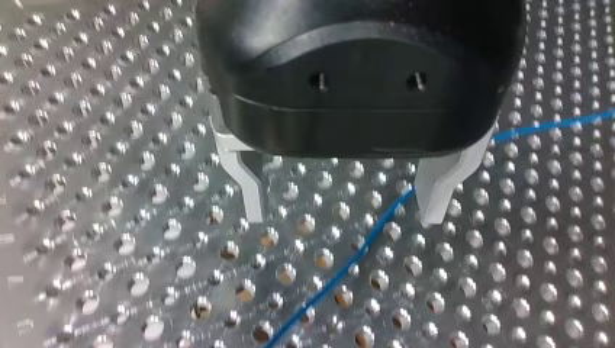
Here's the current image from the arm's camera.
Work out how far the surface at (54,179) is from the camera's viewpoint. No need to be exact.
204 mm.
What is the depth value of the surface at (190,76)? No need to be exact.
250 mm.
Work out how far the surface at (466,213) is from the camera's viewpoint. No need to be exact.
239 mm.
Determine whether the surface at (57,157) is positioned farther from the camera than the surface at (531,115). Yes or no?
No.
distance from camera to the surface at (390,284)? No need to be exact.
210 mm.
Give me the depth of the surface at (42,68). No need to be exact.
233 mm.
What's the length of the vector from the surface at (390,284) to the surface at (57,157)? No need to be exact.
169 mm.
